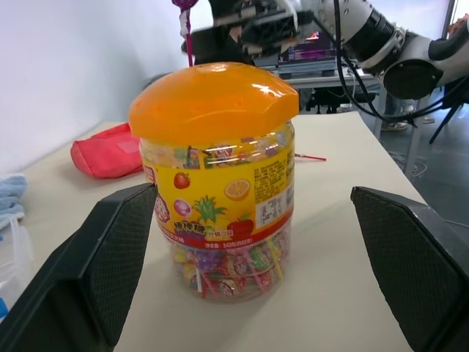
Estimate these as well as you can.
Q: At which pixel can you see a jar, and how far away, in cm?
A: (220, 184), 18 cm
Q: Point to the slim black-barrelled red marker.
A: not visible
